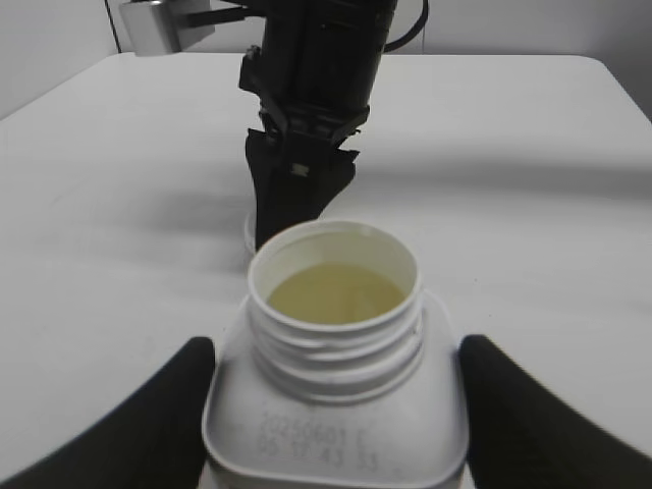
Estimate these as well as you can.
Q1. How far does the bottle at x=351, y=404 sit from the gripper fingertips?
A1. ~1.1in

